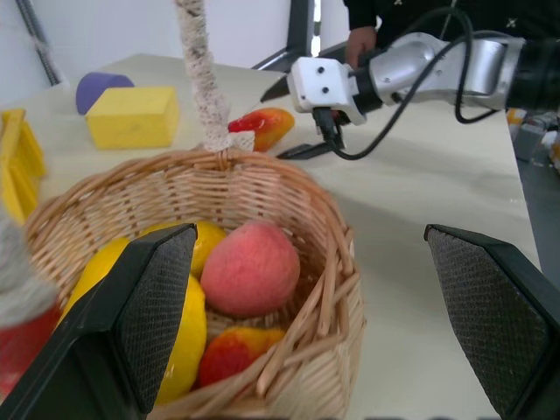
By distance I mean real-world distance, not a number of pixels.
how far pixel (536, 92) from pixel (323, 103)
0.177 metres.
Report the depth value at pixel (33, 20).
0.801 metres.
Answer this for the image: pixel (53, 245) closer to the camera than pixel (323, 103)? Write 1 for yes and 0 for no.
1
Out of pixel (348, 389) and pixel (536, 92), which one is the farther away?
Pixel (536, 92).
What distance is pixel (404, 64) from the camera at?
0.313 metres.
